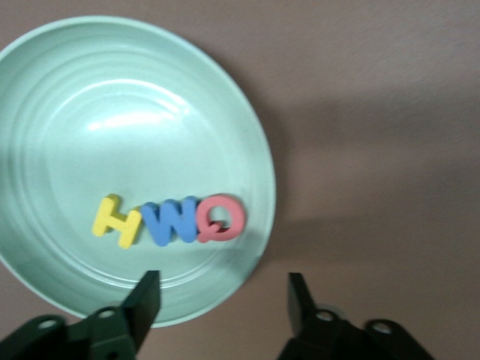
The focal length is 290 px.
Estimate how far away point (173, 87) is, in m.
0.18
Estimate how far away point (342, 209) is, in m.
0.20
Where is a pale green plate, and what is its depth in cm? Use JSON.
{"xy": [114, 106], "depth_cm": 18.9}
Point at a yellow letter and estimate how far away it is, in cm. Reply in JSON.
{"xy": [109, 219], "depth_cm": 20.2}
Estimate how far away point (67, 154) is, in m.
0.20
